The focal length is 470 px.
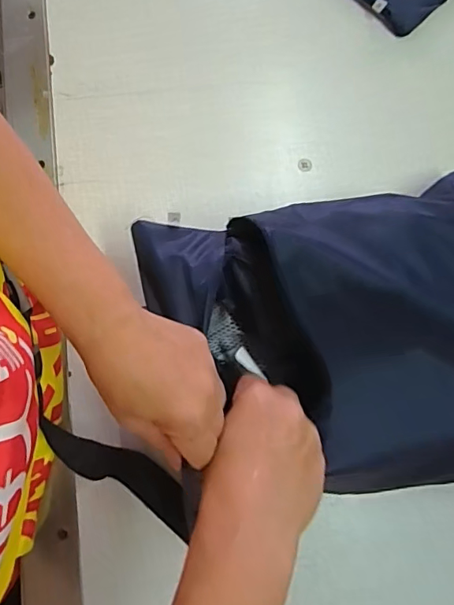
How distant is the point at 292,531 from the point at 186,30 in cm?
44.3

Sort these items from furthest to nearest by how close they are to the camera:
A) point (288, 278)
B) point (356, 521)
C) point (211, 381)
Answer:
point (356, 521) > point (288, 278) > point (211, 381)

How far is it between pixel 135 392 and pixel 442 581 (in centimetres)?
34.6

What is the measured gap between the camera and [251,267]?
36.6 cm

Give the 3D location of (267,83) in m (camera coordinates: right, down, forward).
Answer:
(0.037, -0.235, 0.471)

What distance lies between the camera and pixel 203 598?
277 millimetres

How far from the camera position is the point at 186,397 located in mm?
291

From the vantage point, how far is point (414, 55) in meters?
0.505

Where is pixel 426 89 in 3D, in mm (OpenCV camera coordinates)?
(195, -231, 507)

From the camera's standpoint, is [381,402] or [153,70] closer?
[381,402]

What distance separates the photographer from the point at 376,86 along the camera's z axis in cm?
49.5

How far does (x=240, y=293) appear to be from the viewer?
1.249 ft

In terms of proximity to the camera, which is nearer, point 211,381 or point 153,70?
point 211,381

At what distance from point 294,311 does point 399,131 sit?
10.09 inches

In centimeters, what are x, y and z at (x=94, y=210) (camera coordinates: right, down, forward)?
(-13.5, -9.6, 43.5)

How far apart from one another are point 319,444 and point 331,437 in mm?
29

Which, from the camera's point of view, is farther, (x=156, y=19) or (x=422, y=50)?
(x=422, y=50)

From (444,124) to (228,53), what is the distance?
0.759 ft

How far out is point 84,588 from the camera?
16.72 inches

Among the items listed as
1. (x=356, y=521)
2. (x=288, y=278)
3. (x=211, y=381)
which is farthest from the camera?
(x=356, y=521)

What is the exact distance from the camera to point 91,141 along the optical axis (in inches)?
16.97

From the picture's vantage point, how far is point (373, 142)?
0.495 m

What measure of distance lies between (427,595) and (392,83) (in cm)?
46.3
